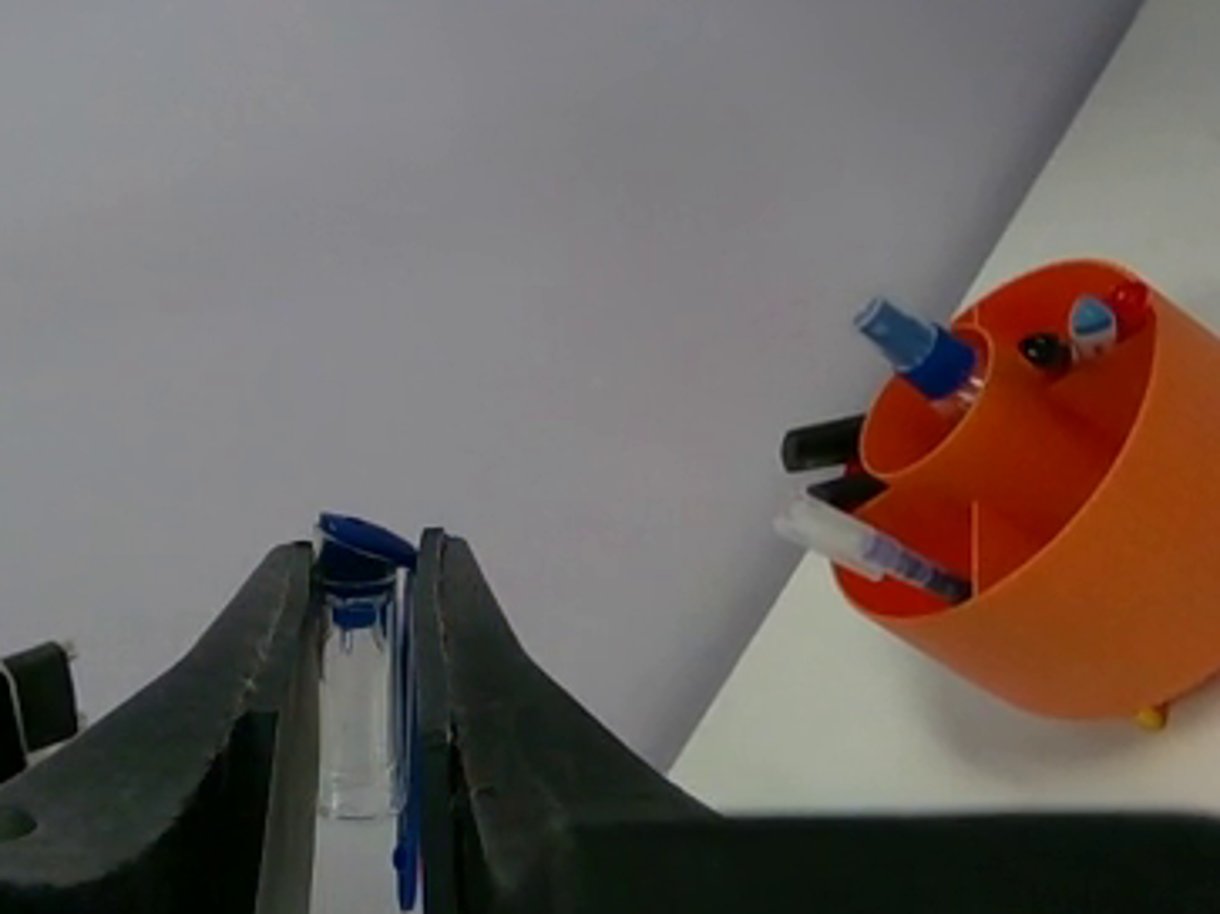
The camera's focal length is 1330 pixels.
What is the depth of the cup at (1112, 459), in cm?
42.0
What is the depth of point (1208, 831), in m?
0.034
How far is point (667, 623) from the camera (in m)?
0.730
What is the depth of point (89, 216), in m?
0.662
